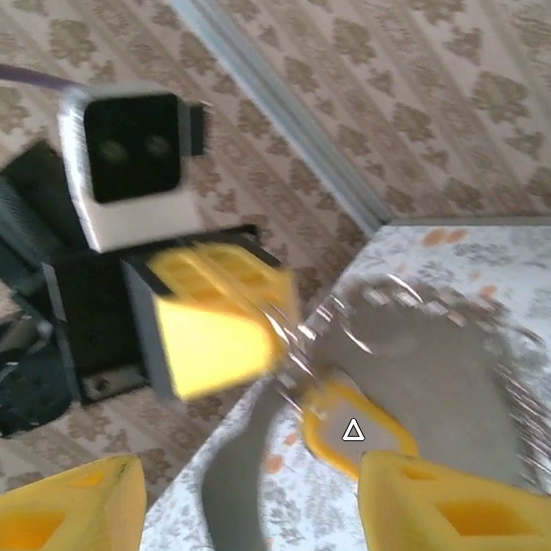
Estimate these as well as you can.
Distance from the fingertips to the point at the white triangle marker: 6 cm.
